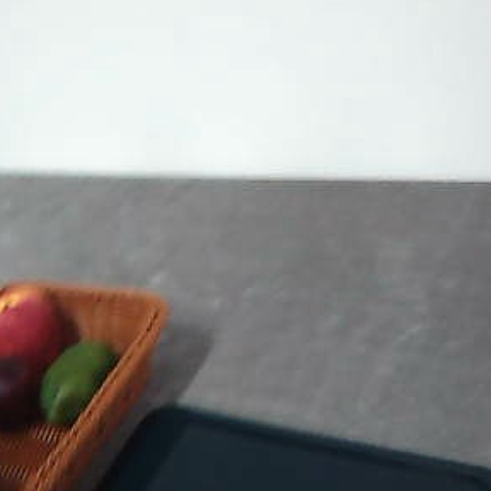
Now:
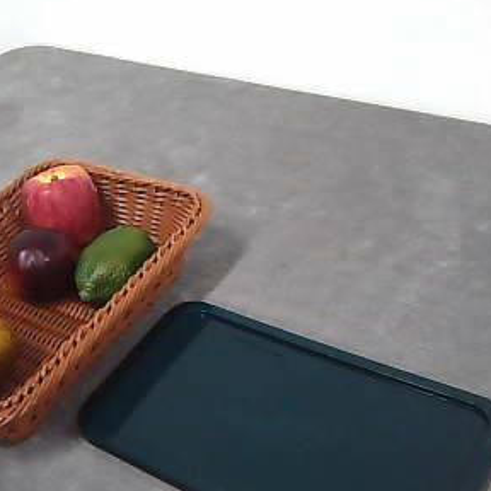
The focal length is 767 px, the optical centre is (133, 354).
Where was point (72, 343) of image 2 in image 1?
[41, 474]
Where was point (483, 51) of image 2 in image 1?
[416, 114]
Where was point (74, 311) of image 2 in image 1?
[44, 436]
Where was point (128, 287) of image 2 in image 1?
[95, 403]
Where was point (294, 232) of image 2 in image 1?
[259, 318]
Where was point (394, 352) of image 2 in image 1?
[380, 429]
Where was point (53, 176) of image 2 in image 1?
[7, 303]
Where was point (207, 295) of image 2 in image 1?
[180, 397]
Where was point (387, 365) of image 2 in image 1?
[375, 445]
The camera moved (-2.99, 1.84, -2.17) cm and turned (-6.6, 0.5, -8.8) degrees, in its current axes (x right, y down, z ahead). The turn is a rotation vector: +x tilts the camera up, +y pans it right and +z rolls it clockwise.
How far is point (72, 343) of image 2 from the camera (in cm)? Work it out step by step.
Same point in image 1: (41, 474)
Lens distortion: small
Without the rotation = (41, 474) rotated by (6.6, -0.5, 8.8) degrees = (25, 369)
Shift in x = 25 − 72 = -47 px
Pixels from centre = 25 − 133 = -108 px
Depth = (focal length × move right − pixels from centre × move ahead) ÷ shift = (767 × (-2.99) − (-108) × (-2.17)) ÷ (-47) = (-2293.33 − 234.36) ÷ (-47) = -2527.69 ÷ (-47) = 53.8 cm
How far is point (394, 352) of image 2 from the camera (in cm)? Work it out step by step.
Same point in image 1: (380, 429)
Lens distortion: small
Without the rotation = (380, 429) rotated by (6.6, -0.5, 8.8) degrees = (363, 377)
Shift in x = 363 − 394 = -31 px
Pixels from centre = 363 − 133 = 230 px
Depth = (focal length × move right − pixels from centre × move ahead) ÷ shift = (767 × (-2.99) − 230 × (-2.17)) ÷ (-31) = (-2293.33 − (-499.1)) ÷ (-31) = -1794.23 ÷ (-31) = 57.9 cm
